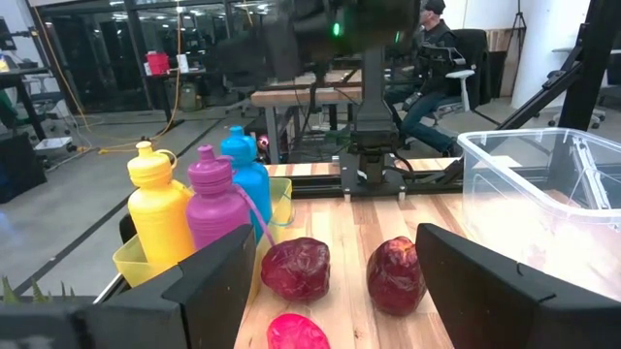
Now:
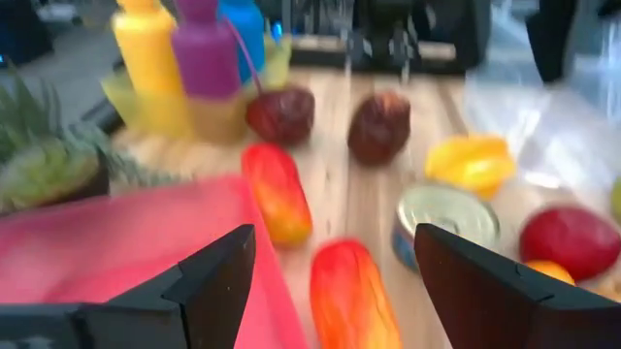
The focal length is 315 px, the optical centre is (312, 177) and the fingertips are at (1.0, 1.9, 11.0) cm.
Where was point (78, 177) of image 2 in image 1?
out of view
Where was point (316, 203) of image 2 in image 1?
out of view
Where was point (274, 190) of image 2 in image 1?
out of view
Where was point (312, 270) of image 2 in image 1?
out of view
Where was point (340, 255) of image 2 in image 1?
out of view
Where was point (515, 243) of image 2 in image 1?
out of view
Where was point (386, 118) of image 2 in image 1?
[405, 266]
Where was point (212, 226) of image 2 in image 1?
out of view
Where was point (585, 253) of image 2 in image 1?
out of view
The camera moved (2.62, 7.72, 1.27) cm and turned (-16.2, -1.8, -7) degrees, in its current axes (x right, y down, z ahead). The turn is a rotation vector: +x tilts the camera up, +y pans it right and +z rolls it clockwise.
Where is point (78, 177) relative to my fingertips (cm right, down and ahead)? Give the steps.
Same point in image 1: out of view, so can't triangulate
Estimated depth ≈ 26.4 cm
Right of the camera ≈ -19.9 cm
Down from the camera ≈ 0.0 cm
Offset = (right, down, depth) − fingertips = (-19.9, 0.0, 26.4) − (1.0, 1.9, 11.0) = (-20.9, -1.9, 15.4) cm
Would closing now pinch that exact spot? no
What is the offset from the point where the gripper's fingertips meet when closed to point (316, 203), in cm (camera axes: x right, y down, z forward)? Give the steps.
Same point in image 1: out of view, so can't triangulate
Estimated depth ≈ 33.5 cm
Right of the camera = (x − centre x) × depth ÷ focal length = (316 − 312) × 33.5 ÷ 315 = 0.4 cm
Down from the camera = (y − centre y) × depth ÷ focal length = (203 − 177) × 33.5 ÷ 315 = 2.8 cm
Offset = (right, down, depth) − fingertips = (0.4, 2.8, 33.5) − (1.0, 1.9, 11.0) = (-0.6, 0.9, 22.5) cm
Would closing now pinch that exact spot? no
